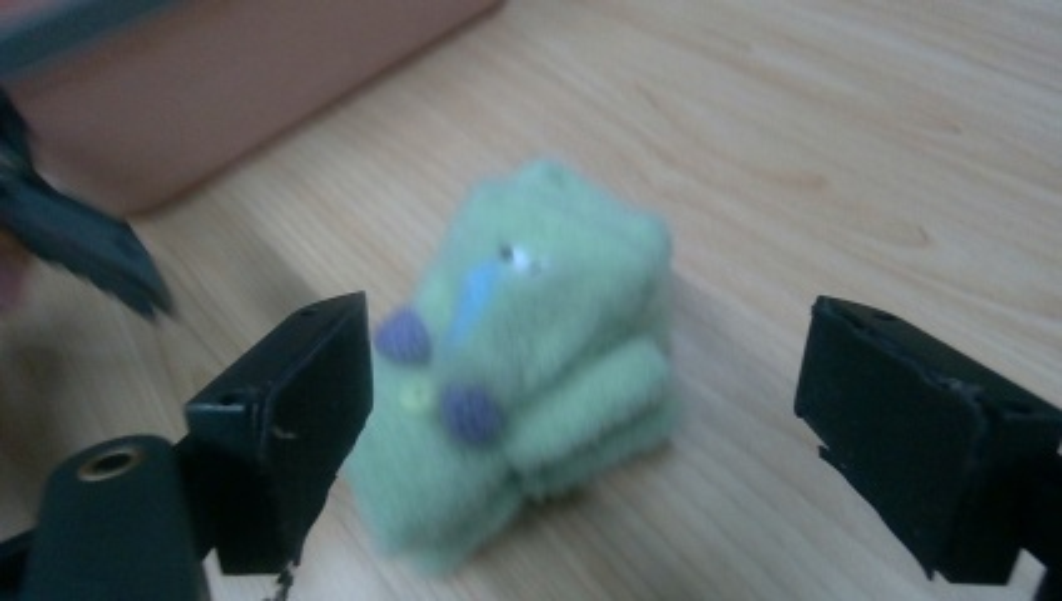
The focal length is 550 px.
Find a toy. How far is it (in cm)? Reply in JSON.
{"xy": [522, 369], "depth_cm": 14.2}
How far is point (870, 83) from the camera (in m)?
0.247
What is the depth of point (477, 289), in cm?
14.4
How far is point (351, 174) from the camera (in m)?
0.248
